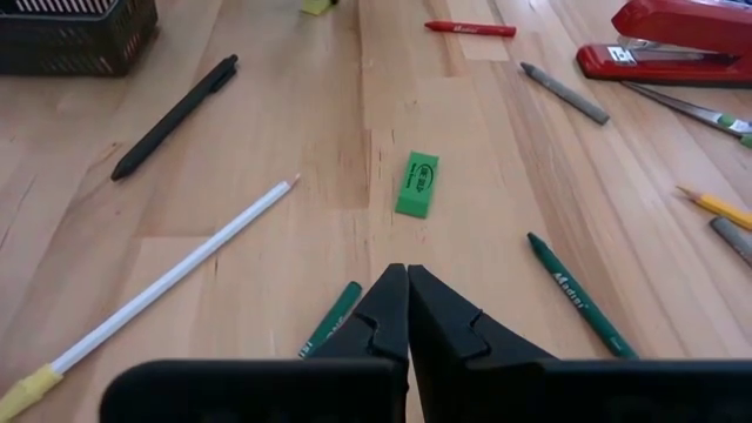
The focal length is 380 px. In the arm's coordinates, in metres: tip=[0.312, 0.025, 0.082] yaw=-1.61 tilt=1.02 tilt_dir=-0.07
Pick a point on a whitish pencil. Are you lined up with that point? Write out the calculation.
Whitish pencil: pixel (32, 387)
Going straight down, the gripper lands at: (387, 371)
Offset right in the picture: about -0.162 m
Offset up in the picture: about -0.010 m
Picture right, in the arm's axes = (cos(yaw), sin(yaw)) = (cos(-1.61), sin(-1.61)) = (-0.039, -0.999)
Picture up, in the arm's axes = (-sin(yaw), cos(yaw)) = (0.999, -0.039)
Move = offset right * picture right + offset up * picture up = -0.162 * (-0.039, -0.999) + (-0.010) * (0.999, -0.039) = (-0.004, 0.162) m
Target = tip + move = (0.312, 0.025) + (-0.004, 0.162) = (0.308, 0.187) m
Distance to move = sqrt((-0.004)^2 + 0.162^2) = 0.162 m
Lined up (within 0.02 m)? 0.162 >= 0.02, so no
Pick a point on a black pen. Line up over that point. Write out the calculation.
Black pen: pixel (220, 75)
Going straight down, the gripper lands at: (387, 371)
Offset right in the picture: about -0.130 m
Offset up in the picture: about 0.219 m
Picture right, in the arm's axes = (cos(yaw), sin(yaw)) = (cos(-1.61), sin(-1.61)) = (-0.039, -0.999)
Picture up, in the arm's axes = (-sin(yaw), cos(yaw)) = (0.999, -0.039)
Move = offset right * picture right + offset up * picture up = -0.130 * (-0.039, -0.999) + 0.219 * (0.999, -0.039) = (0.224, 0.121) m
Target = tip + move = (0.312, 0.025) + (0.224, 0.121) = (0.536, 0.146) m
Distance to move = sqrt(0.224^2 + 0.121^2) = 0.255 m
Lined up before the move (within 0.02 m)? 0.255 >= 0.02, so no
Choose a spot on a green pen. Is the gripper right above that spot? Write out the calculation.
Green pen: pixel (606, 333)
Going straight down, the gripper lands at: (387, 371)
Offset right in the picture: about 0.113 m
Offset up in the picture: about 0.017 m
Picture right, in the arm's axes = (cos(yaw), sin(yaw)) = (cos(-1.61), sin(-1.61)) = (-0.039, -0.999)
Picture up, in the arm's axes = (-sin(yaw), cos(yaw)) = (0.999, -0.039)
Move = offset right * picture right + offset up * picture up = 0.113 * (-0.039, -0.999) + 0.017 * (0.999, -0.039) = (0.013, -0.114) m
Target = tip + move = (0.312, 0.025) + (0.013, -0.114) = (0.325, -0.089) m
Distance to move = sqrt(0.013^2 + (-0.114)^2) = 0.115 m
Lined up (within 0.02 m)? 0.115 >= 0.02, so no
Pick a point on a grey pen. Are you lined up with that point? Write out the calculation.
Grey pen: pixel (593, 112)
Going straight down, the gripper lands at: (387, 371)
Offset right in the picture: about 0.167 m
Offset up in the picture: about 0.193 m
Picture right, in the arm's axes = (cos(yaw), sin(yaw)) = (cos(-1.61), sin(-1.61)) = (-0.039, -0.999)
Picture up, in the arm's axes = (-sin(yaw), cos(yaw)) = (0.999, -0.039)
Move = offset right * picture right + offset up * picture up = 0.167 * (-0.039, -0.999) + 0.193 * (0.999, -0.039) = (0.186, -0.174) m
Target = tip + move = (0.312, 0.025) + (0.186, -0.174) = (0.498, -0.149) m
Distance to move = sqrt(0.186^2 + (-0.174)^2) = 0.255 m
Lined up (within 0.02 m)? 0.255 >= 0.02, so no
